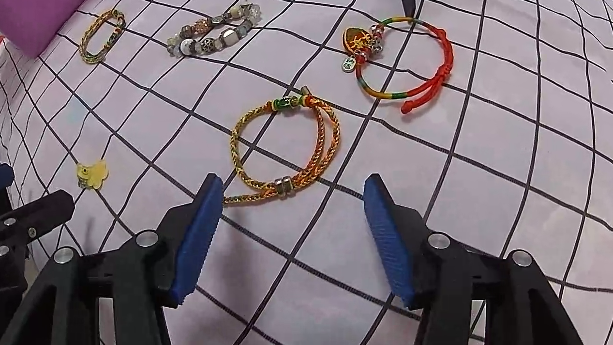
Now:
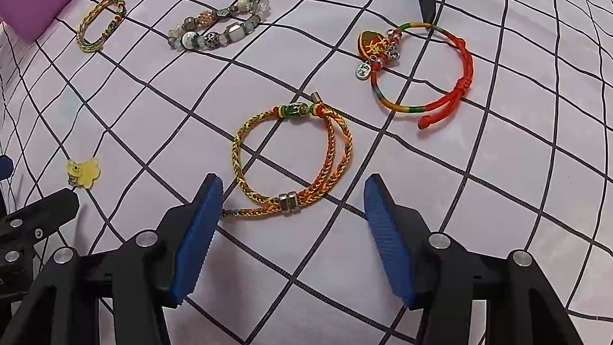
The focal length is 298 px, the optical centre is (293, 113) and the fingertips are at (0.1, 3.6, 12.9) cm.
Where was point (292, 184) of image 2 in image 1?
[286, 170]
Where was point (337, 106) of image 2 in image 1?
[325, 97]
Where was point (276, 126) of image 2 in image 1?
[271, 119]
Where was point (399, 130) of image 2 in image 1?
[384, 115]
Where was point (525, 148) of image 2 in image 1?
[508, 126]
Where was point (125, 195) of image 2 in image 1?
[133, 191]
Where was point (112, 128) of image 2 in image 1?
[118, 131]
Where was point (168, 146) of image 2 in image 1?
[171, 144]
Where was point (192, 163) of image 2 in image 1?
[195, 158]
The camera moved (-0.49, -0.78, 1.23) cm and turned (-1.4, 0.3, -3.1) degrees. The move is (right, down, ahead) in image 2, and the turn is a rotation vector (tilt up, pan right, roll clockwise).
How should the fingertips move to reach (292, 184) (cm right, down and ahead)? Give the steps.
Same point in image 1: (286, 170)
Lens distortion: small
With the camera's turn undone = (286, 170) rotated by (1.4, -0.3, 3.1) degrees = (282, 162)
Disparity in y = 162 - 184 = -22 px
Pixels from centre = 162 - 113 = 49 px
Depth = (focal length * move down - pixels from centre * move ahead) / disparity = (298 * (-0.78) - 49 * 1.23) / (-22) = (-232.44 - 60.27) / (-22) = -292.71 / (-22) = 13.3 cm
Right of the camera = (x - centre x) * depth / focal length = (292 - 293) * 13.3 / 298 = 0.0 cm
Down from the camera = (y - centre y) * depth / focal length = (184 - 113) * 13.3 / 298 = 3.2 cm
From the fingertips = (right, down, depth) - fingertips = (0.0, 3.2, 13.3) - (0.1, 3.6, 12.9) = (-0.1, -0.4, 0.4) cm
Would the fingertips close on that exact spot? yes
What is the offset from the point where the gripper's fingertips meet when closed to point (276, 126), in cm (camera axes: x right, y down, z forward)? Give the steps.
Same point in image 1: (271, 119)
Lens distortion: small
With the camera's turn undone = (271, 119) rotated by (1.4, -0.3, 3.1) degrees = (269, 110)
Disparity in y = 110 - 126 = -16 px
Pixels from centre = 110 - 113 = -3 px
Depth = (focal length * move down - pixels from centre * move ahead) / disparity = (298 * (-0.78) - (-3) * 1.23) / (-16) = (-232.44 - (-3.69)) / (-16) = -228.75 / (-16) = 14.3 cm
Right of the camera = (x - centre x) * depth / focal length = (276 - 293) * 14.3 / 298 = -0.8 cm
Down from the camera = (y - centre y) * depth / focal length = (126 - 113) * 14.3 / 298 = 0.6 cm
From the fingertips = (right, down, depth) - fingertips = (-0.8, 0.6, 14.3) - (0.1, 3.6, 12.9) = (-0.9, -3.0, 1.4) cm
Would the fingertips close on that exact spot? no
